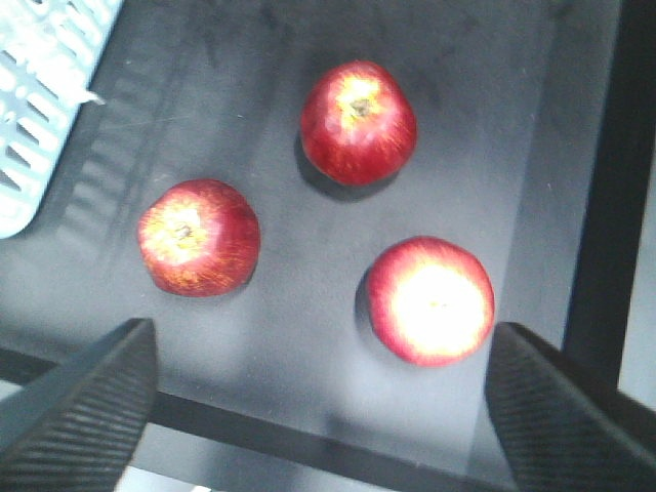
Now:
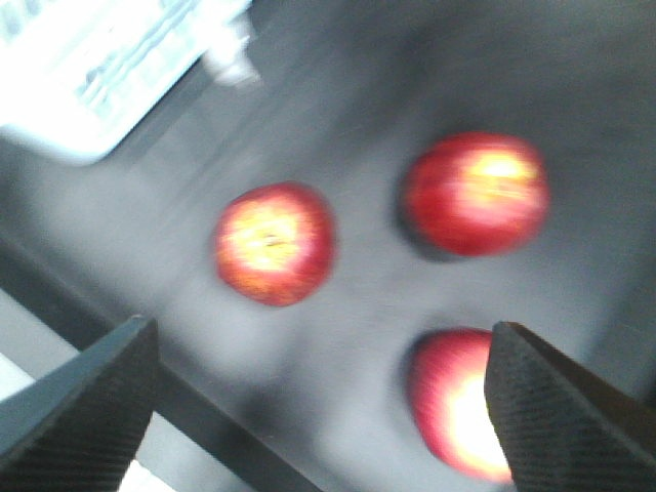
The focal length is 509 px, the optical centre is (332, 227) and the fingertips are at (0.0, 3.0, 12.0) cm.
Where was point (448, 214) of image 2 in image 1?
[337, 148]
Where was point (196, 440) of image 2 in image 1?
[205, 435]
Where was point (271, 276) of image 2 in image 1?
[192, 264]
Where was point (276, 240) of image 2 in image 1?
[184, 232]
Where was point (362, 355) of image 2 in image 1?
[324, 307]
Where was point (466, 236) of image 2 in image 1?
[361, 162]
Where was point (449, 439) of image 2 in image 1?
[404, 339]
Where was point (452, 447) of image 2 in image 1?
[410, 344]
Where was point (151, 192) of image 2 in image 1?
[82, 243]
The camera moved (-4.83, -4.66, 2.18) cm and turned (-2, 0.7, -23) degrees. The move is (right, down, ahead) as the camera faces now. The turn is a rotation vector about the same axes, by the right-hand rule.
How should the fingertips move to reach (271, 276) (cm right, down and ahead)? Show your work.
Same point in image 1: (192, 264)
Lens distortion: small
Corrected for the turn = (192, 264) rotated by (2, -0.7, 23) degrees = (186, 188)
Disparity in y = 188 - 276 = -88 px
Pixels from centre = 188 - 227 = -39 px
Depth = (focal length × move down - pixels from centre × move ahead) / disparity = (509 × (-4.66) - (-39) × 2.18) / (-88) = (-2371.94 - (-85.02)) / (-88) = -2286.92 / (-88) = 26.0 cm
Right of the camera = (x - centre x) × depth / focal length = (271 - 332) × 26.0 / 509 = -3.1 cm
Down from the camera = (y - centre y) × depth / focal length = (276 - 227) × 26.0 / 509 = 2.5 cm
Offset = (right, down, depth) - fingertips = (-3.1, 2.5, 26.0) - (0.0, 3.0, 12.0) = (-3.1, -0.5, 14.0) cm
Between the fingers? no
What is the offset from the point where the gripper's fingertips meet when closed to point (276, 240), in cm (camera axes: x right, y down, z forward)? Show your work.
Same point in image 1: (184, 232)
Lens distortion: small
Corrected for the turn = (184, 232) rotated by (2, -0.7, 23) degrees = (190, 155)
Disparity in x = 190 - 276 = -86 px
Pixels from centre = 190 - 332 = -142 px
Depth = (focal length × move right - pixels from centre × move ahead) / disparity = (509 × (-4.83) - (-142) × 2.18) / (-86) = (-2458.47 - (-309.56)) / (-86) = -2148.91 / (-86) = 25.0 cm
Right of the camera = (x - centre x) × depth / focal length = (276 - 332) × 25.0 / 509 = -2.8 cm
Down from the camera = (y - centre y) × depth / focal length = (240 - 227) × 25.0 / 509 = 0.6 cm
Offset = (right, down, depth) - fingertips = (-2.8, 0.6, 25.0) - (0.0, 3.0, 12.0) = (-2.8, -2.4, 13.0) cm
Between the fingers? no
